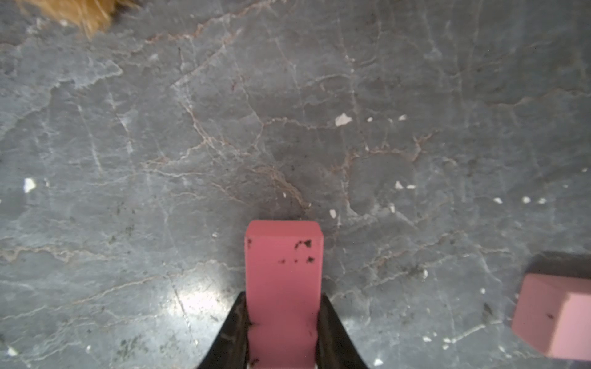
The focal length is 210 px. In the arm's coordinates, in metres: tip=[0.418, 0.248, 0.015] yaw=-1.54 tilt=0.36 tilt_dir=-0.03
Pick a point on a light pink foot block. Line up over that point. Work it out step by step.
Light pink foot block: at (284, 246)
Spot straight below the gripper: (285, 303)
Error right in the picture ≈ -0.001 m
Error up in the picture ≈ 0.029 m
Picture right, in the arm's axes = (cos(yaw), sin(yaw)) = (cos(-1.54), sin(-1.54)) = (0.031, -1.000)
Picture up, in the arm's axes = (-sin(yaw), cos(yaw)) = (1.000, 0.031)
Move = error right · picture right + error up · picture up = -0.001 · (0.031, -1.000) + 0.029 · (1.000, 0.031) = (0.029, 0.002) m
Target = tip + move = (0.418, 0.248) + (0.029, 0.002) = (0.447, 0.250) m
Distance to move = √(0.029² + 0.002²) = 0.029 m
Lined up already (within 0.02 m)? 0.029 ≥ 0.02, so no
